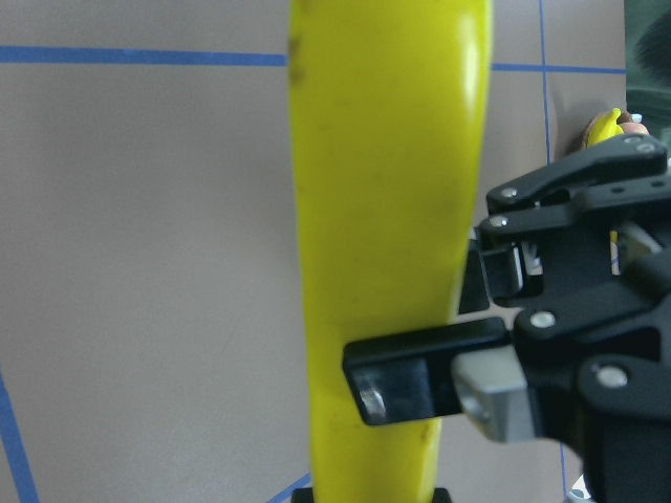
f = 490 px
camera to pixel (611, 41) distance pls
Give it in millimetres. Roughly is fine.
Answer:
978 mm
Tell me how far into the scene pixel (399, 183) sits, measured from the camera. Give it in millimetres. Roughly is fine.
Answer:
113 mm
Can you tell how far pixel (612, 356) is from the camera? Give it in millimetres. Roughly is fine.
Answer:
96 mm
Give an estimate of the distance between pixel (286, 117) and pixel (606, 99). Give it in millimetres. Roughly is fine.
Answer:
818 mm
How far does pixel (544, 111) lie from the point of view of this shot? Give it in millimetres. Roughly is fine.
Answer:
792 mm
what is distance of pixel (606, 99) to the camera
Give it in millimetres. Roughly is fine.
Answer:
976 mm
